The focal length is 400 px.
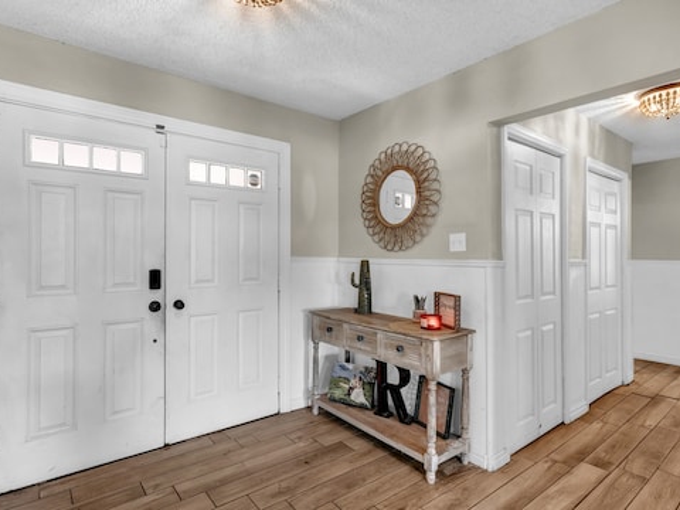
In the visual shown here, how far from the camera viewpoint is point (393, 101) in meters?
2.99

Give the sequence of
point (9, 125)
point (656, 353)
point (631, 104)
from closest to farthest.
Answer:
1. point (9, 125)
2. point (631, 104)
3. point (656, 353)

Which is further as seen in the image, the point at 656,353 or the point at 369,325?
the point at 656,353

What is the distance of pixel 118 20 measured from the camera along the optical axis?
6.50 feet

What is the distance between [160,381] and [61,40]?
2051 millimetres

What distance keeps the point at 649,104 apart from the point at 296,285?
2.90 meters

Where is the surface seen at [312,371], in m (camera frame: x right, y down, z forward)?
(-0.23, 0.96, 3.27)

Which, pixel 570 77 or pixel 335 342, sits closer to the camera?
pixel 570 77

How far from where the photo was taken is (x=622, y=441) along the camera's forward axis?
274cm

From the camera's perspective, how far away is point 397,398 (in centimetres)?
273

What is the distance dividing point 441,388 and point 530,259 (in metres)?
1.05

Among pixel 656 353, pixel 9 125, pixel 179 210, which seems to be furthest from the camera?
pixel 656 353

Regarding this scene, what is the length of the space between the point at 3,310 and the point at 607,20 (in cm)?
331

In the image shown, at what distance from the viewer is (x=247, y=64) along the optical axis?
245cm

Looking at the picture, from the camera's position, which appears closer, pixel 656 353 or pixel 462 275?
pixel 462 275

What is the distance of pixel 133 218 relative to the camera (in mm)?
2418

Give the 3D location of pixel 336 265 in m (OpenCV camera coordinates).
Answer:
(-0.03, 0.09, 3.45)

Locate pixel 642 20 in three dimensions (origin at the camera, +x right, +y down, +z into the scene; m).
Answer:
(1.35, -1.05, 1.82)

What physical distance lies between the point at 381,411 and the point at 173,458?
1.37 metres

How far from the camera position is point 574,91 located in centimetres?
205

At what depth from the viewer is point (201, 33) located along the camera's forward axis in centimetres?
210

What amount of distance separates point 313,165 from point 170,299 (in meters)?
1.54

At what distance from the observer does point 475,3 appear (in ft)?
6.18
